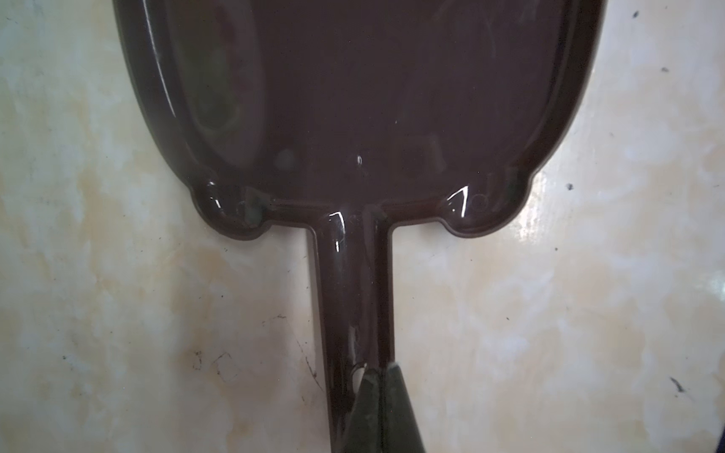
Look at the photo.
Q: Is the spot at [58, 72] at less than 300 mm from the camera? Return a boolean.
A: true
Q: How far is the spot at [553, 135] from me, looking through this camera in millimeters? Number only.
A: 100
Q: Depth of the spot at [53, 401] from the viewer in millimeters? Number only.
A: 164
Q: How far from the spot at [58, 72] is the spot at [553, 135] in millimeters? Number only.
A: 207
